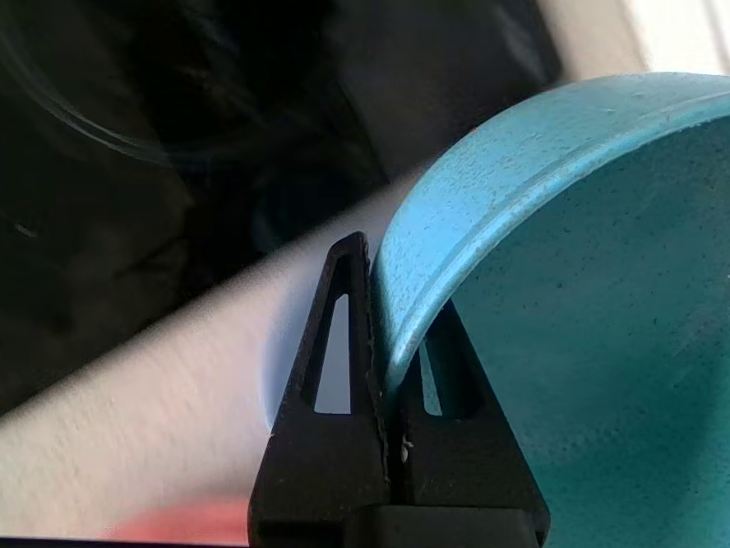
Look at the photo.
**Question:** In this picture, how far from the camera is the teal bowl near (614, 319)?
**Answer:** 189 mm

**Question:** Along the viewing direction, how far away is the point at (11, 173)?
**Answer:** 271 mm

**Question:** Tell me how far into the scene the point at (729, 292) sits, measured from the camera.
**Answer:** 182 mm

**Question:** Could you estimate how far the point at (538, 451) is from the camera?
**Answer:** 196 mm

